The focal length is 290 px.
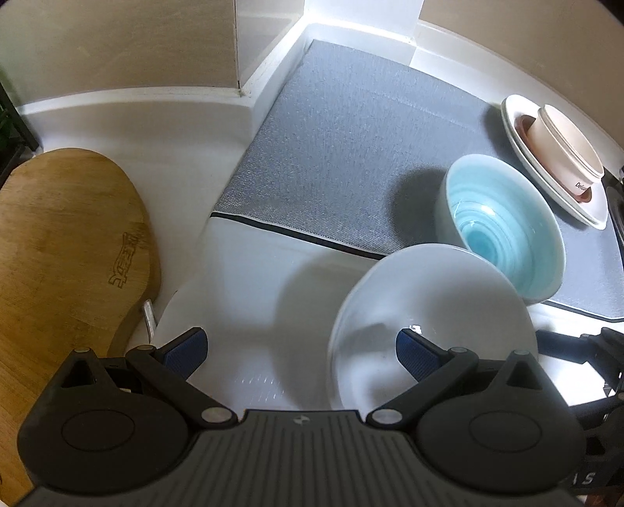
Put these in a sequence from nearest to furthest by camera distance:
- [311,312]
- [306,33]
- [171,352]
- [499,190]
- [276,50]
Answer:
[171,352] < [311,312] < [499,190] < [276,50] < [306,33]

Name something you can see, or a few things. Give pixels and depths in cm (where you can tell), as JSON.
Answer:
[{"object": "blue swirl bowl", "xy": [503, 234], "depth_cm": 21.3}, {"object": "wooden cutting board", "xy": [66, 257], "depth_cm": 16.1}, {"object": "grey mat", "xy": [351, 156], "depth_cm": 23.1}, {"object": "white bowl", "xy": [433, 312]}]

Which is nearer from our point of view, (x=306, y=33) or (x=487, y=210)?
(x=487, y=210)

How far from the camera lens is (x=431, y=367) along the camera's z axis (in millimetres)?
101

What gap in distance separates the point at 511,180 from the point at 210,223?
0.241 metres

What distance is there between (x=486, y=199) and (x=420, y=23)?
381 millimetres

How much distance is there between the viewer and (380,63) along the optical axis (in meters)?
0.300

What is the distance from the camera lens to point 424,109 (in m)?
0.277

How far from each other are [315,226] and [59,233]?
0.205m

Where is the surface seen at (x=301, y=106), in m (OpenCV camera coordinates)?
(-0.003, -0.143, 0.243)

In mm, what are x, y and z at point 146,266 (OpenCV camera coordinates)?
(-101, 4, 165)

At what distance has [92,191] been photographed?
187mm

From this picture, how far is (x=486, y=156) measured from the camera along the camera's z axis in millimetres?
186

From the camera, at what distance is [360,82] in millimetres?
276

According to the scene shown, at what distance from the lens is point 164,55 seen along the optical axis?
0.518 ft

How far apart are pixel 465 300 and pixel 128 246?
8.38 inches

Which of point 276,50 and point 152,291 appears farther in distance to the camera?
point 276,50

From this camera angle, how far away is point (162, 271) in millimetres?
183
